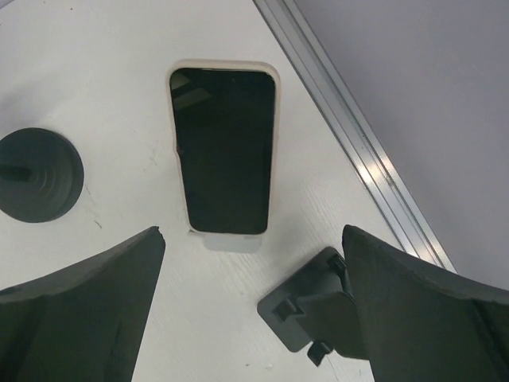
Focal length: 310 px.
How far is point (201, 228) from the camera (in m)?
0.282
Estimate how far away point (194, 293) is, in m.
0.365
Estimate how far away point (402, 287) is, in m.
0.089
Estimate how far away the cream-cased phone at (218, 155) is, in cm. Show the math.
Actual span ≈ 7.2 cm
Endpoints: (176, 155), (273, 157)
Span in pixels = √((273 − 176)² + (157 − 155)²) = 97 px
Distance from the camera = focal length × actual span / span in pixels = 310 × 7.2 / 97 = 23.0 cm
